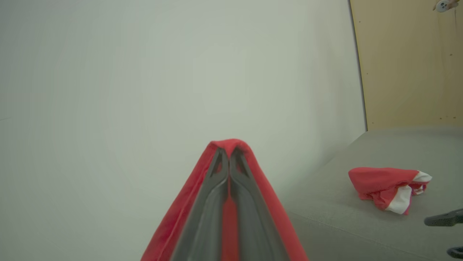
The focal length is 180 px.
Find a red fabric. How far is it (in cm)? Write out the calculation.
Location: (377, 181)
Endpoints: (387, 207), (388, 168)
Size in pixels = sqrt((388 - 387)^2 + (207 - 168)^2) = 39 px
Physical size: about 10.2 cm
Depth = focal length * physical size / size in pixels = 180 * 10.2 / 39 = 47.1 cm
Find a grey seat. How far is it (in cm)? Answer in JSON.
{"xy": [348, 231], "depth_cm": 46.2}
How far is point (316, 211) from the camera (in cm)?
55.8
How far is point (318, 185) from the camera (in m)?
0.67
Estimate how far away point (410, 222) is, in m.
0.41
